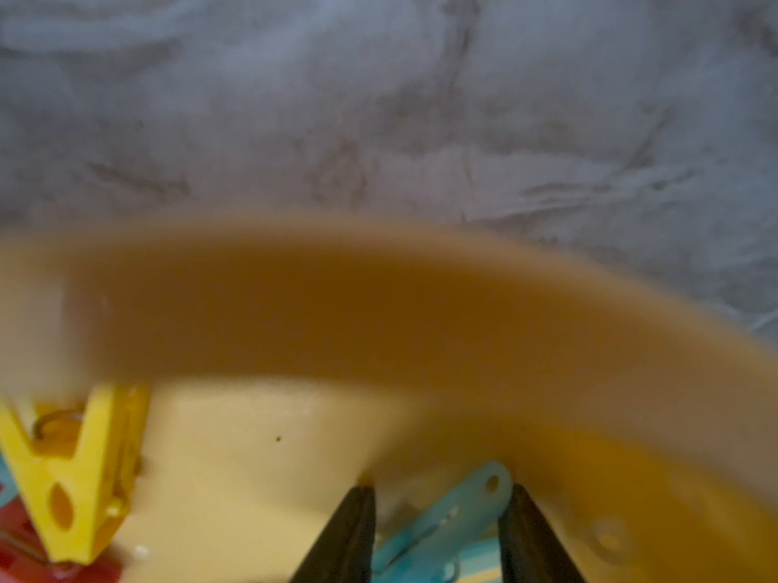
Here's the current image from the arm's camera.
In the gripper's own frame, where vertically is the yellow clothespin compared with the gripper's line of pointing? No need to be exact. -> up: 24 millimeters
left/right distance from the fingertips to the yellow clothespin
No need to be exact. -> left: 75 millimeters
